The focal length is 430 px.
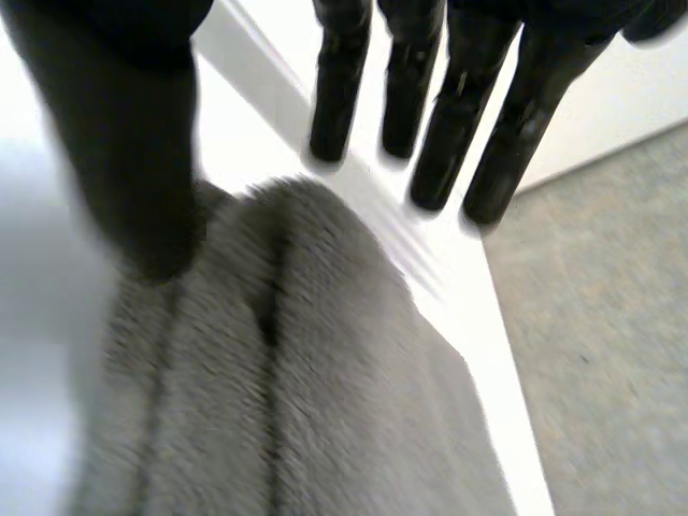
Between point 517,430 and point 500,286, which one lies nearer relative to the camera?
point 517,430

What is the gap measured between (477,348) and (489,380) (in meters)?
0.04

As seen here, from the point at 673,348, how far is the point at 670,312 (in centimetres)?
5.4

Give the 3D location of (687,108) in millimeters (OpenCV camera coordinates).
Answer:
(587, -248, 710)

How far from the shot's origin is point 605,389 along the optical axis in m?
0.59

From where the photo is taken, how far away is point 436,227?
0.62 meters

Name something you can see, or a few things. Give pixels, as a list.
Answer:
- folded towel (302, 367)

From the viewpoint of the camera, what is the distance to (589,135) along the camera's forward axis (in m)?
0.74

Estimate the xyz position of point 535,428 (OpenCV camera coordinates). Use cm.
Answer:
(28.6, 25.4, 61.3)

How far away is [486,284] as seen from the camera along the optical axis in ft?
2.40

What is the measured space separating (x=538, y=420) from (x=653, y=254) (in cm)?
31.2

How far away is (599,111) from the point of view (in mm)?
717

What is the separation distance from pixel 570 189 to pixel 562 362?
0.34 m

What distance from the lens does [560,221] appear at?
770 mm

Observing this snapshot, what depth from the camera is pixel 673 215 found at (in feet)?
2.16

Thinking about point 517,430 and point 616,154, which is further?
point 616,154

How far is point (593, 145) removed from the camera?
758 mm
